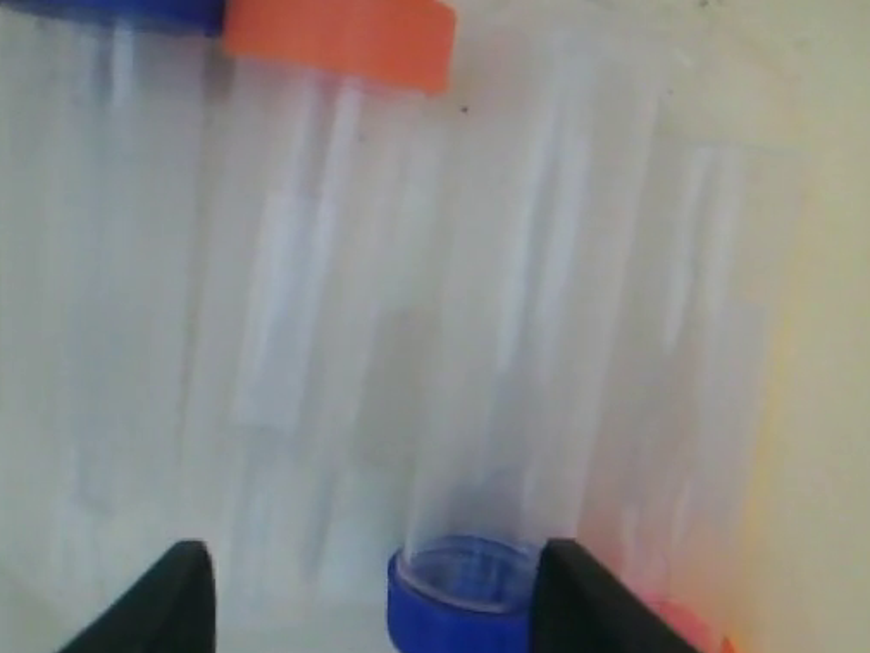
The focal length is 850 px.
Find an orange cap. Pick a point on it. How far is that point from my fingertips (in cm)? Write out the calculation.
Where the fingertips would meet: at (377, 603), depth ≈ 12.0 cm
Orange cap: at (341, 38), depth ≈ 12.4 cm
Ahead = object depth - fingertip depth = 12.4 - 12.0 = 0.4 cm
Right of the fingertips ≈ -0.5 cm
Down from the fingertips ≈ -8.1 cm
Distance = √(ahead² + right² + down²) = √(0.4² + (-0.5)² + (-8.1)²) = 8.1 cm
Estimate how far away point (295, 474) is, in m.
0.163
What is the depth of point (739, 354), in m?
0.155
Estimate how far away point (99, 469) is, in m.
0.161
